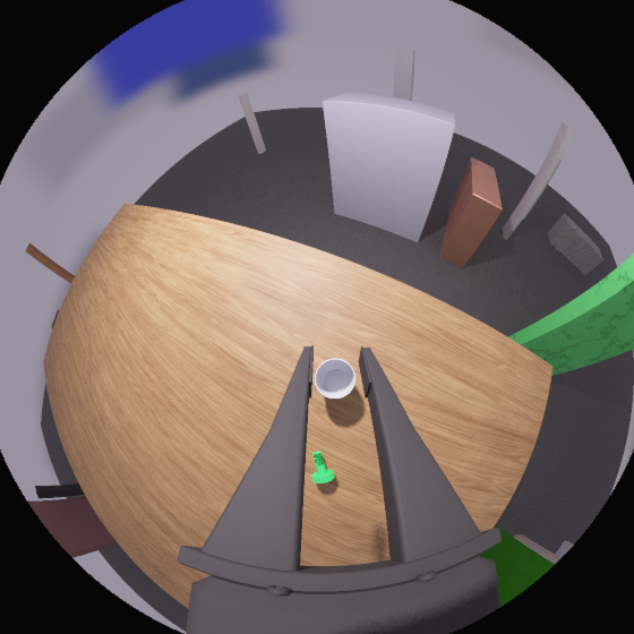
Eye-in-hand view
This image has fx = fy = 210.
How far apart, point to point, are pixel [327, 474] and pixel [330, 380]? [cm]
12.7
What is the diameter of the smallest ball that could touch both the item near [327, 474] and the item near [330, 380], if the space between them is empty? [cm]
7.5
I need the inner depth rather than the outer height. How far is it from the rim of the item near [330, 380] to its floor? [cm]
4.1
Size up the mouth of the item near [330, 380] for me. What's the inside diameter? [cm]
4.5
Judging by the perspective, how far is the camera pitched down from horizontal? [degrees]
68
